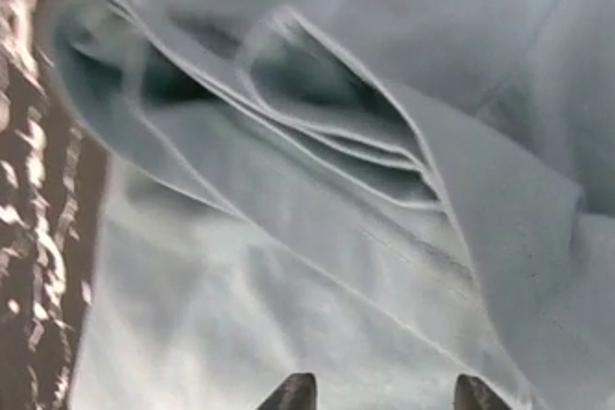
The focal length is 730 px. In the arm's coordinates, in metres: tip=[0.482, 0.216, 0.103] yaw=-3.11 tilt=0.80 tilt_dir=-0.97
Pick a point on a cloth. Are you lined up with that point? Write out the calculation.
Cloth: at (545, 224)
Going straight down, the gripper lands at: (527, 300)
Error right in the picture ≈ 0.016 m
Error up in the picture ≈ 0.030 m
Picture right, in the arm's axes = (cos(yaw), sin(yaw)) = (cos(-3.11), sin(-3.11)) = (-1.000, -0.032)
Picture up, in the arm's axes = (-sin(yaw), cos(yaw)) = (0.032, -1.000)
Move = error right · picture right + error up · picture up = 0.016 · (-1.000, -0.032) + 0.030 · (0.032, -1.000) = (-0.015, -0.031) m
New position = tip + move = (0.482, 0.216) + (-0.015, -0.031) = (0.467, 0.185) m
Length of the move = √((-0.015)² + (-0.031)²) = 0.034 m
Lined up (within 0.02 m)? 0.034 ≥ 0.02, so no
